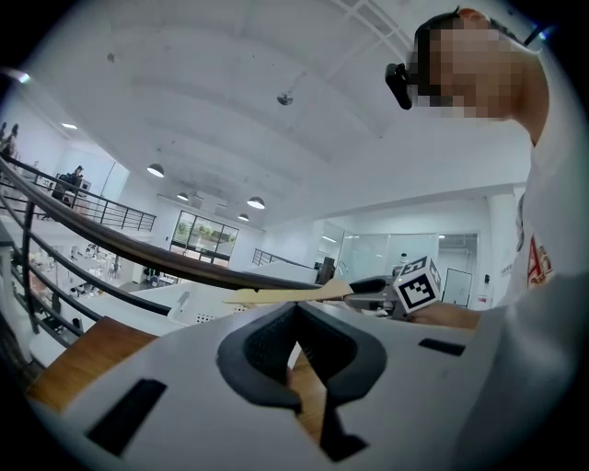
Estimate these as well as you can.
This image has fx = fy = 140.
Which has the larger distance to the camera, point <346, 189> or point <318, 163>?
point <318, 163>
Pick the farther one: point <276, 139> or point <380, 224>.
point <380, 224>
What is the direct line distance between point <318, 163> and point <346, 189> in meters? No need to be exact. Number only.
1.4
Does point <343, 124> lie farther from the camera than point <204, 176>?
No.
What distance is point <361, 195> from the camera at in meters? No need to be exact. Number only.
2.2
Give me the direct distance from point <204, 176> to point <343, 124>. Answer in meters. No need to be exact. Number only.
5.3
